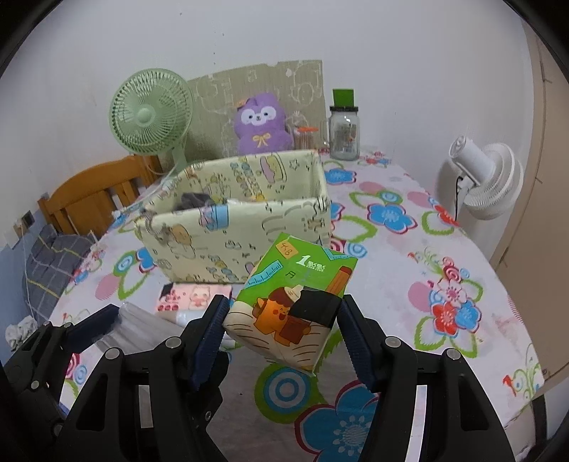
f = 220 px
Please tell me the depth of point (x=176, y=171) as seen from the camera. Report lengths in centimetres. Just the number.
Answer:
52.9
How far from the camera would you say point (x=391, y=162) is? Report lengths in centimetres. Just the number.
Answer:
48.7
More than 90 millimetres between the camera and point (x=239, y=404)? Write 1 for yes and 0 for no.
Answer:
1
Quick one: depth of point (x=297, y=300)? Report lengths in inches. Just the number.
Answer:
4.3
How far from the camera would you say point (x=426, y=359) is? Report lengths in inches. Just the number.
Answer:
2.5
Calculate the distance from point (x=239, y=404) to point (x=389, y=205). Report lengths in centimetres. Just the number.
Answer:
34.4
